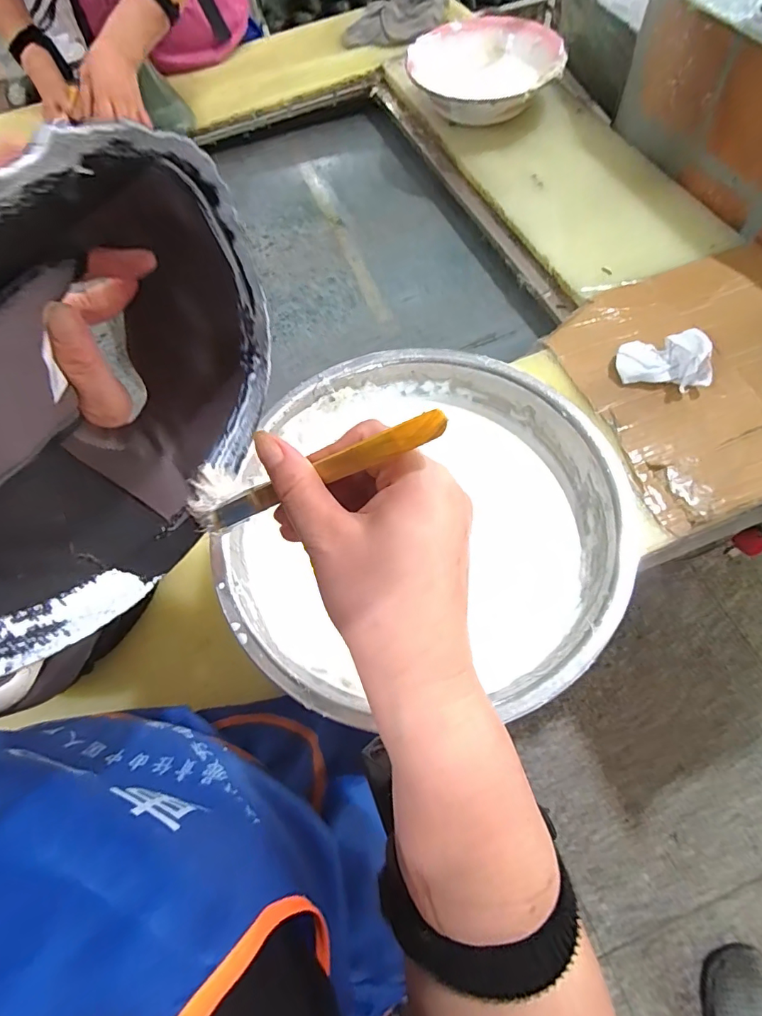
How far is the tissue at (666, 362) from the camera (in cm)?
51.3
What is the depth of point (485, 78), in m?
0.753
